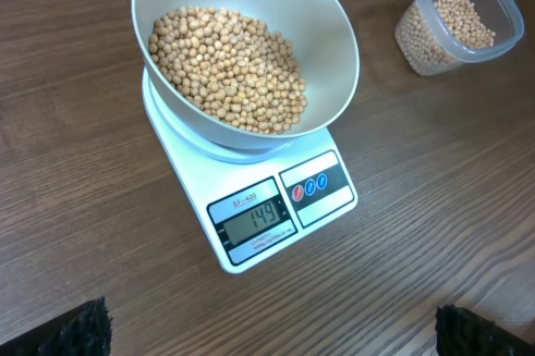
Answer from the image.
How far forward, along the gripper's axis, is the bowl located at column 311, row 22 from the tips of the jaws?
26.9 cm
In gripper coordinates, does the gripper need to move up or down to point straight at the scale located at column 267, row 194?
down
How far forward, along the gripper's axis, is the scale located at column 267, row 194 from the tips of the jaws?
20.7 cm
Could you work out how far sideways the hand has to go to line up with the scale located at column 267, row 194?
1.2 cm left
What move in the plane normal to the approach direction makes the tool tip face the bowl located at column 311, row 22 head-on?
2.5 cm right, then 7.4 cm up
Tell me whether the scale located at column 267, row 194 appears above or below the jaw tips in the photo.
above
